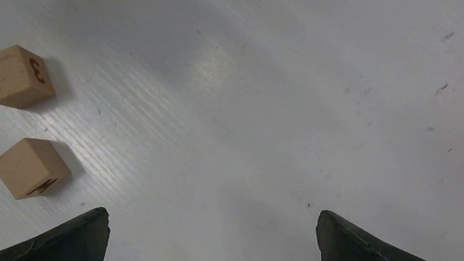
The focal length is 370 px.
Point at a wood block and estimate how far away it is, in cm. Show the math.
Position in the image: (30, 165)
Edge pixels: (6, 184), (55, 150)
Size in the image = √((55 − 6)² + (184 − 150)²) = 60 px
Actual size ≈ 3.9 cm
Depth = focal length × actual size / size in the image = 370 × 3.9 / 60 = 24.1 cm
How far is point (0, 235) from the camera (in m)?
0.27
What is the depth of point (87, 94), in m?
0.26
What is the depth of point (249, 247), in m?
0.26
